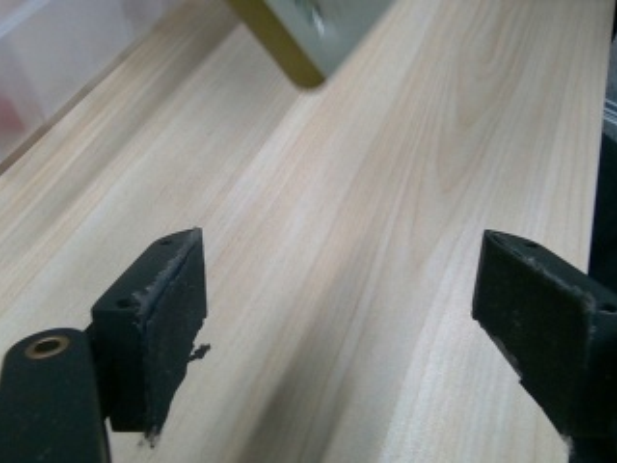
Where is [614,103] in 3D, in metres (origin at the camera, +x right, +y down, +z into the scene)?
(0.976, -0.410, 1.335)

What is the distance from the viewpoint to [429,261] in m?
0.169

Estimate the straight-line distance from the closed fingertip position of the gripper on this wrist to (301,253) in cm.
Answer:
5.0

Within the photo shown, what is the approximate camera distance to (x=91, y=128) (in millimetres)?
172

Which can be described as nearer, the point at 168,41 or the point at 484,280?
the point at 484,280

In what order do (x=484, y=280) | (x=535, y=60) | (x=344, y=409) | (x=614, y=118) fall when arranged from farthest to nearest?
(x=614, y=118) > (x=535, y=60) > (x=344, y=409) > (x=484, y=280)

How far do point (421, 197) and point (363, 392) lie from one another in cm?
8.6

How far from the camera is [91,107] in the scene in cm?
17.7

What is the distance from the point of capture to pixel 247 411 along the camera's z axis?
0.439 feet

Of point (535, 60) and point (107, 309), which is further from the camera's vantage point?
point (535, 60)

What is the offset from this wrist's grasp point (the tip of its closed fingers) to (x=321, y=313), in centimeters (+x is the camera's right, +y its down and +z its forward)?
(-0.4, 2.2, 3.9)

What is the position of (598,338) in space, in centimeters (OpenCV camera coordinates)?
(4.6, 1.7, 6.6)

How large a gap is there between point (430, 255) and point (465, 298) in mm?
21

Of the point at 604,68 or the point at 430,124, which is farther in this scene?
the point at 604,68

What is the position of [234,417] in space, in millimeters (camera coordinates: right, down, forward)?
(-24, 59, 132)

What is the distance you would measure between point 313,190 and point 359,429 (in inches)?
3.63

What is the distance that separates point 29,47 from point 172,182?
6.3 centimetres

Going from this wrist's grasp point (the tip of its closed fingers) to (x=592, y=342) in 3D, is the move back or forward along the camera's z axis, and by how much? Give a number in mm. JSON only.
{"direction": "back", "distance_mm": 47}

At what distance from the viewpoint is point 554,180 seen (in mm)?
200

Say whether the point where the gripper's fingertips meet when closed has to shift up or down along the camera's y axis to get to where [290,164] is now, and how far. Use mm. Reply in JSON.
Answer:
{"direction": "up", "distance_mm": 36}

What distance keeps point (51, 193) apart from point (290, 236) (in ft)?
0.301

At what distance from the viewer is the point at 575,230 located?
0.188 metres

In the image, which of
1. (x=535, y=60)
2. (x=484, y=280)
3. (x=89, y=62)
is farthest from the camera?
(x=535, y=60)

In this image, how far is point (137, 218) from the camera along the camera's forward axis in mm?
157

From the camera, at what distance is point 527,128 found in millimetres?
214

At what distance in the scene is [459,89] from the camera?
219 millimetres

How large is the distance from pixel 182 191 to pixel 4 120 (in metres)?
0.063
